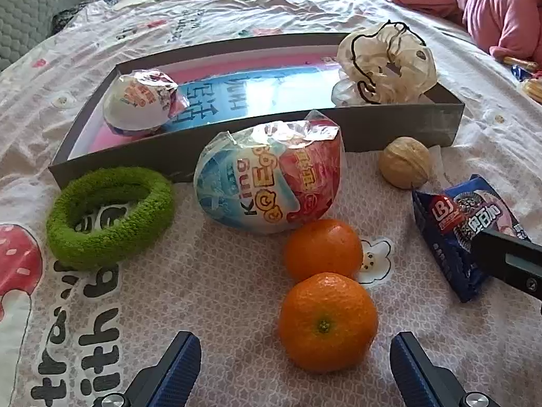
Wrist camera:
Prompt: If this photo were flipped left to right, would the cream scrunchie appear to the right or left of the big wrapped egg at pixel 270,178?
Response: left

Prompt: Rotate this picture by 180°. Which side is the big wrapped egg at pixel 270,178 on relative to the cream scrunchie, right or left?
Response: right

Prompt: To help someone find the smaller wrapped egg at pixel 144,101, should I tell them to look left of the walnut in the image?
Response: yes

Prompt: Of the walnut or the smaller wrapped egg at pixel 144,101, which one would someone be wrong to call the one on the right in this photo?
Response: the smaller wrapped egg

